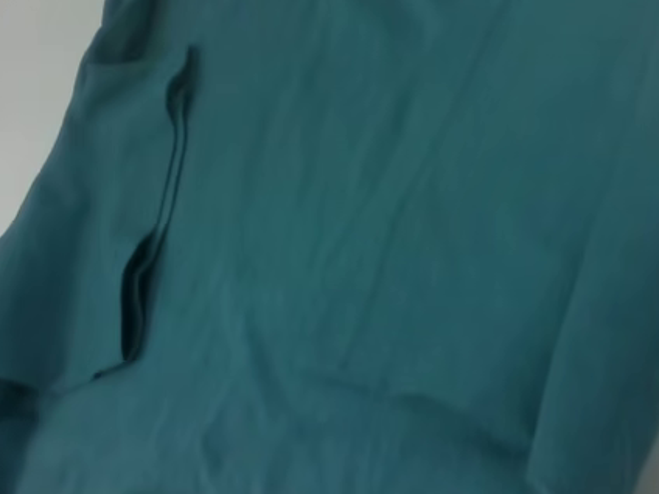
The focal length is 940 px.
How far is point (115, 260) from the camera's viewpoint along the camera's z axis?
1.513 ft

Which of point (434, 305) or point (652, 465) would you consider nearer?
point (652, 465)

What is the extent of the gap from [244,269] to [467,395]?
13.7 cm

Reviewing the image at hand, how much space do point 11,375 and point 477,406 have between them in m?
0.280

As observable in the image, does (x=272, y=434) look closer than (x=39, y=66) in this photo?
Yes

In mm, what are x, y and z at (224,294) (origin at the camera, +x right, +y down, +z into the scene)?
(-44, 20, 399)

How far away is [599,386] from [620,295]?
0.025 m

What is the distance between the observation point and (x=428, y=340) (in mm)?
305

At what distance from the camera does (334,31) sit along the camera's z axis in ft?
1.338

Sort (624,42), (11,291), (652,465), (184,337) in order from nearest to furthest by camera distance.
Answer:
(652,465)
(624,42)
(184,337)
(11,291)

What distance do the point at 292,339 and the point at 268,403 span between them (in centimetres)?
2.5

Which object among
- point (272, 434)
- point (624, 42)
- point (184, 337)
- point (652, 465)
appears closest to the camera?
point (652, 465)

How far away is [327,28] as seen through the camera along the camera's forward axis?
41.4cm

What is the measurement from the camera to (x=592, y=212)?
27.4 centimetres

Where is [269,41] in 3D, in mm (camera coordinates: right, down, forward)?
(-29, -99, 450)

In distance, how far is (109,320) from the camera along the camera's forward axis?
450 mm

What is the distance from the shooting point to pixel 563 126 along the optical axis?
0.958ft

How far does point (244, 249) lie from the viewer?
39.8 centimetres

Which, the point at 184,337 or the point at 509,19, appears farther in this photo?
the point at 184,337

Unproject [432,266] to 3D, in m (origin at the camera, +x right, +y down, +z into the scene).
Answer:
(0.035, 0.007, 0.315)

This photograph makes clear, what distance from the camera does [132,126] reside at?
1.653ft

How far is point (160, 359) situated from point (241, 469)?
85mm
